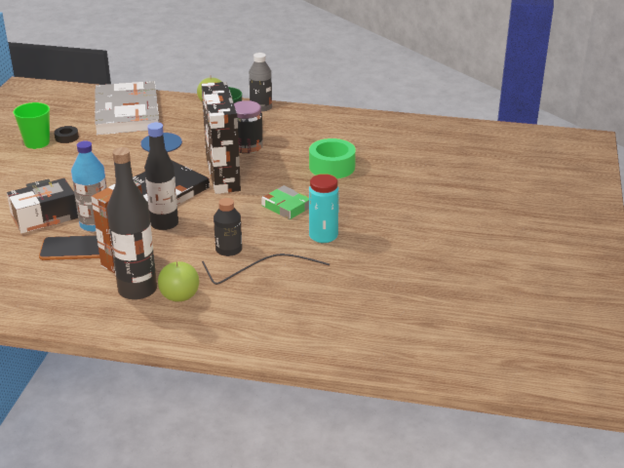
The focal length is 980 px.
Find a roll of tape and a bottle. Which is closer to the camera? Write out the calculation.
Roll of tape: pixel (331, 157), depth ≈ 224.2 cm
Bottle: pixel (227, 228), depth ≈ 195.9 cm
Depths: 195.9 < 224.2
Closer: bottle
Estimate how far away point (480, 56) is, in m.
4.844
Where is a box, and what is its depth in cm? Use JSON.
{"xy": [221, 136], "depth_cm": 212.5}
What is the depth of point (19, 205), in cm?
204.2
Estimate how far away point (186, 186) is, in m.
2.176
